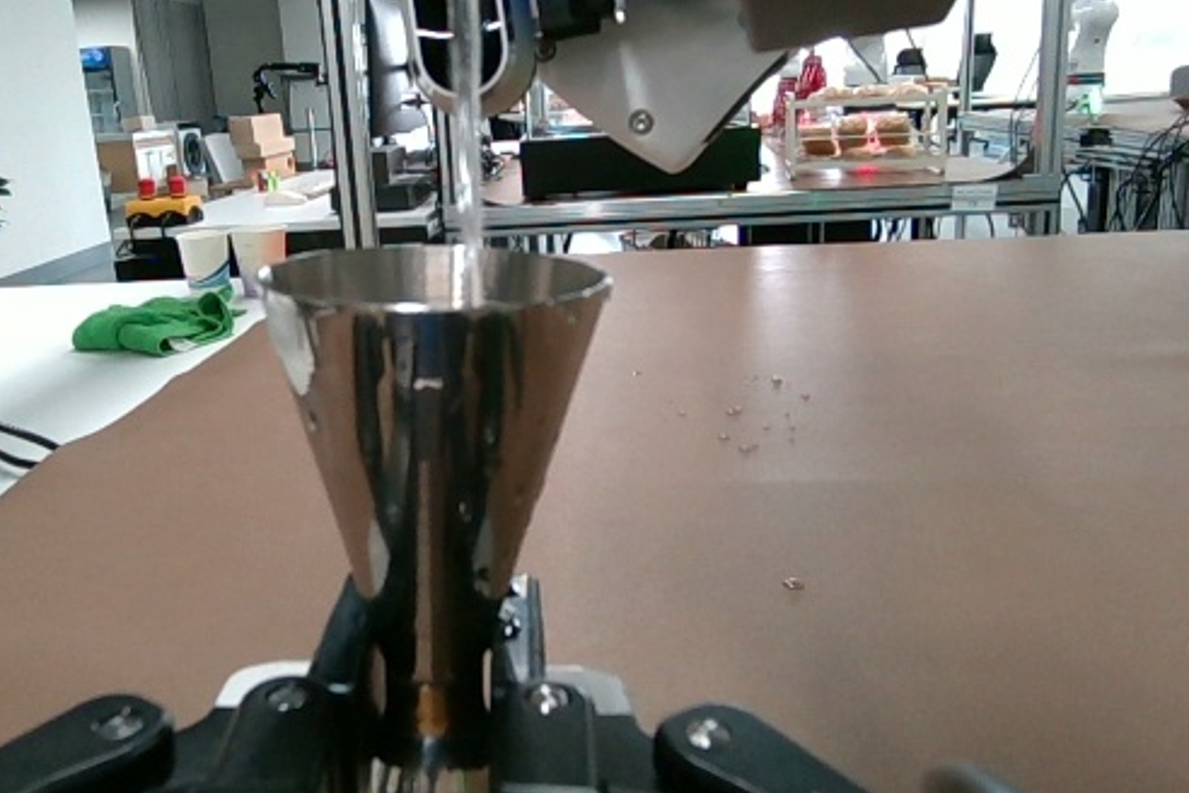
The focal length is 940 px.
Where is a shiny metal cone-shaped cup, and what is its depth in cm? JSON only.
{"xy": [433, 395], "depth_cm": 10.2}
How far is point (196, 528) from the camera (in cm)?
53.5
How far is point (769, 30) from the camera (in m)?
0.169
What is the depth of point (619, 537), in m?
0.492
